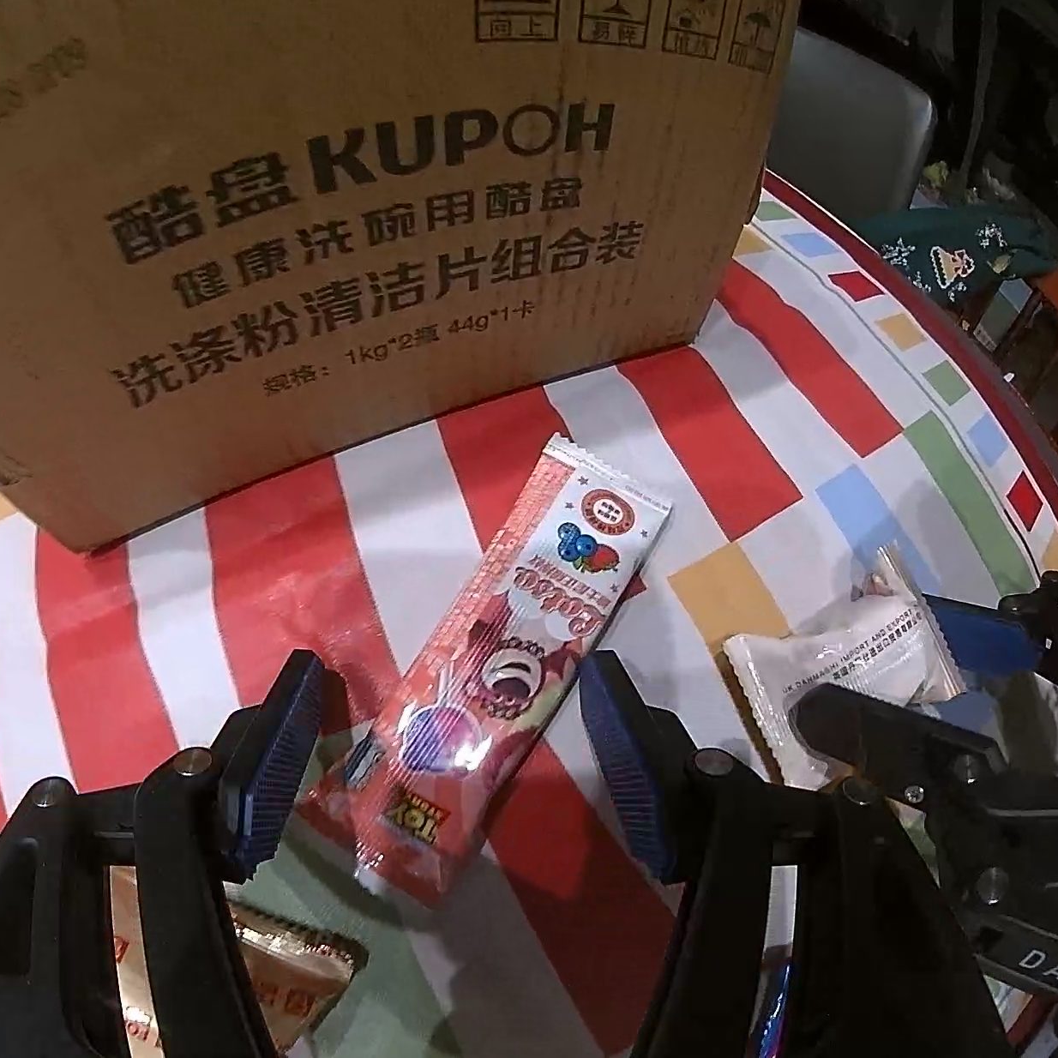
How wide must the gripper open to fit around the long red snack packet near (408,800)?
Roughly 33 mm.
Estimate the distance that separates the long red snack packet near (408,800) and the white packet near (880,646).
Roughly 120 mm.
